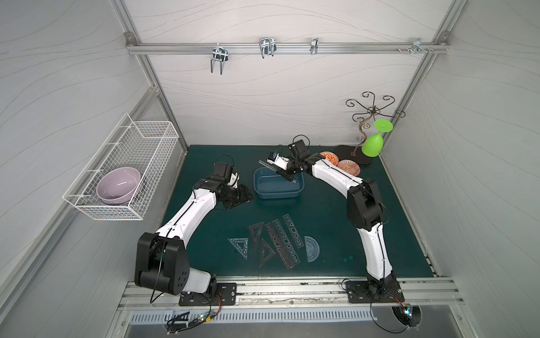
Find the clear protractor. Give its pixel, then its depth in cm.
(312, 249), 85.9 cm
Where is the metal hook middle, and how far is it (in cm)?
(267, 44), 77.6 cm
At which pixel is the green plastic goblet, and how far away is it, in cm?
(372, 146), 91.9 cm
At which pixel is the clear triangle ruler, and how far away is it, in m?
(241, 244), 0.872 m
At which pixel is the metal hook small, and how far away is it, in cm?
(314, 50), 79.2 cm
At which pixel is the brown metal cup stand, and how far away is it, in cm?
(356, 154), 117.1 cm
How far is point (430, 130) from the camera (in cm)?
88.1
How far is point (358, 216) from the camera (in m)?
0.572
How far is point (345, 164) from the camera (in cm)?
111.1
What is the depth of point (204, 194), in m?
0.575
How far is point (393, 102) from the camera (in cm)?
94.6
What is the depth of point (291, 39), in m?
0.822
